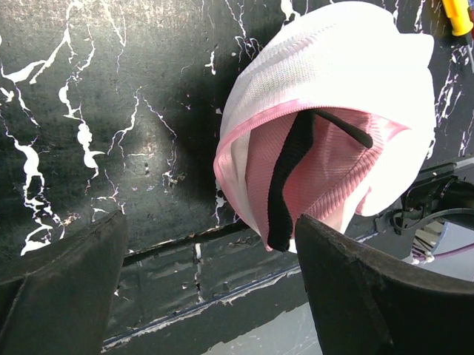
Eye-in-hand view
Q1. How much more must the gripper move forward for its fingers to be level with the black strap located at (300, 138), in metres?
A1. 0.04 m along the approach axis.

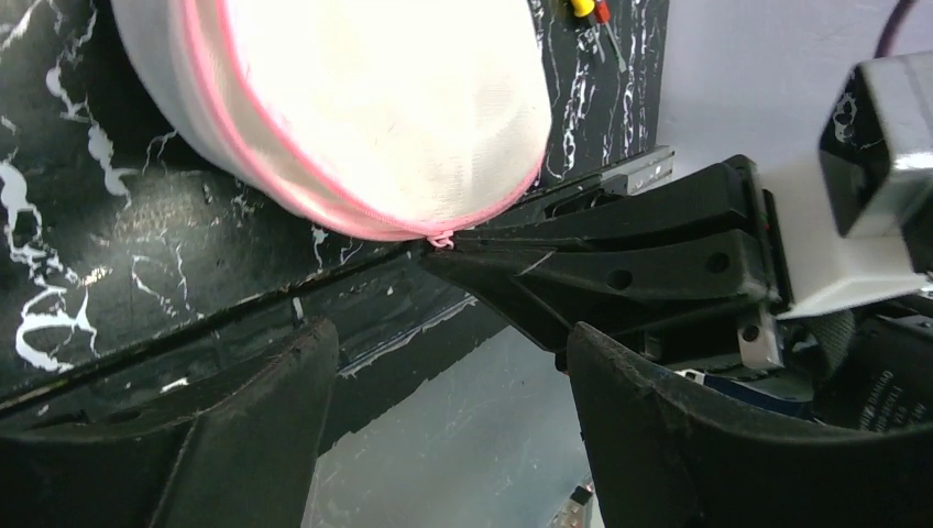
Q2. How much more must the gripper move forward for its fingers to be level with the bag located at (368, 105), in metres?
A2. 0.07 m along the approach axis.

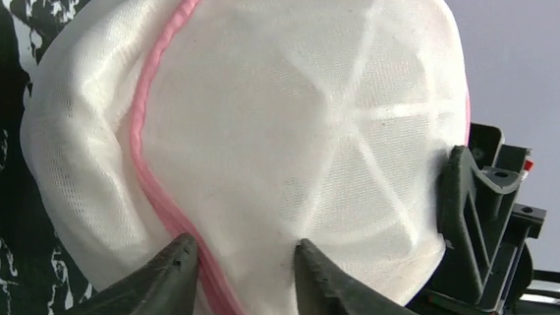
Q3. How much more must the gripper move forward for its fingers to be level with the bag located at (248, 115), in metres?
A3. 0.03 m along the approach axis.

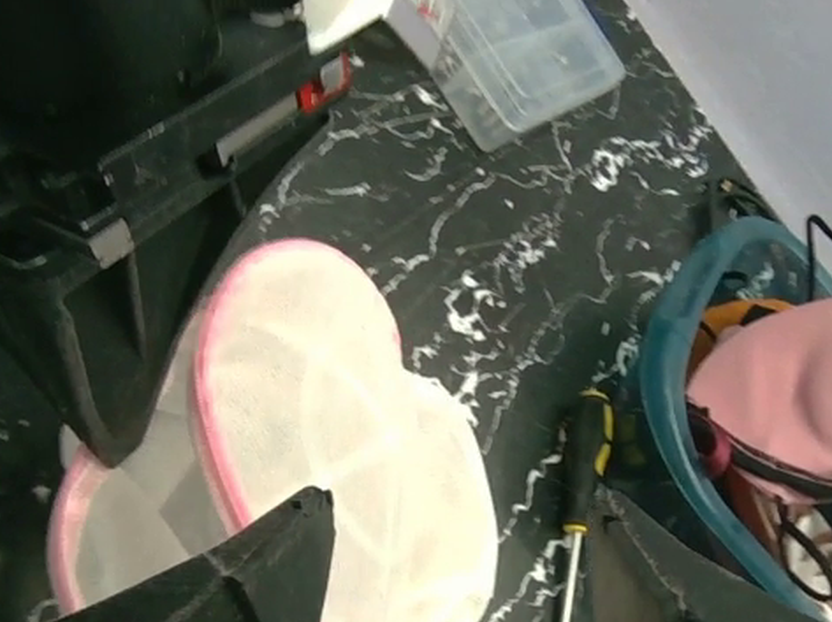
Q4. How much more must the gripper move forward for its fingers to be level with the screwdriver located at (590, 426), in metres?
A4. 0.19 m along the approach axis.

